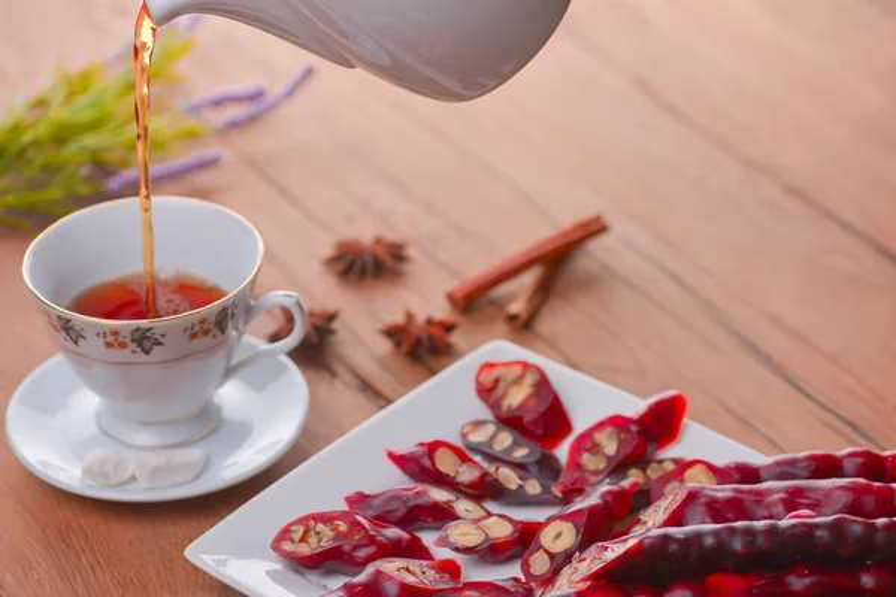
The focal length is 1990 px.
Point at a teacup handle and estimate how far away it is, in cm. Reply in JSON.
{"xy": [278, 345], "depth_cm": 70.2}
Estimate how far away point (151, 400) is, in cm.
67.7
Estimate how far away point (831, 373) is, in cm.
73.6
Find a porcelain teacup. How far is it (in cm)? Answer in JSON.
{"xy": [166, 347], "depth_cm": 66.5}
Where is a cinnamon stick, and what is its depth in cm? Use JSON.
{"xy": [526, 260], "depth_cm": 78.3}
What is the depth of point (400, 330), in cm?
74.4
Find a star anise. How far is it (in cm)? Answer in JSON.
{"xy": [366, 257], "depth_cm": 77.7}
